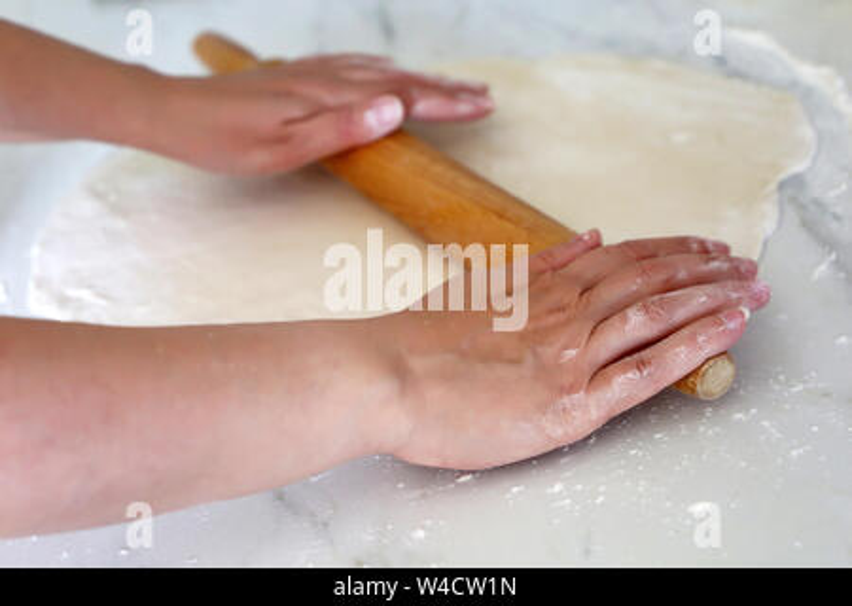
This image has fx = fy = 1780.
lens-to-wooden rolling pin @ (445, 197) distance ... 84.9 centimetres
the rolled out dough @ (523, 146) distance to camera ... 95.6 centimetres
camera range to point (731, 142) ... 94.0 centimetres
lens-to-point (125, 372) distance ... 67.7 centimetres
point (671, 514) z-depth ... 71.6 centimetres
point (502, 97) distance from viewpoint ... 101.0 centimetres
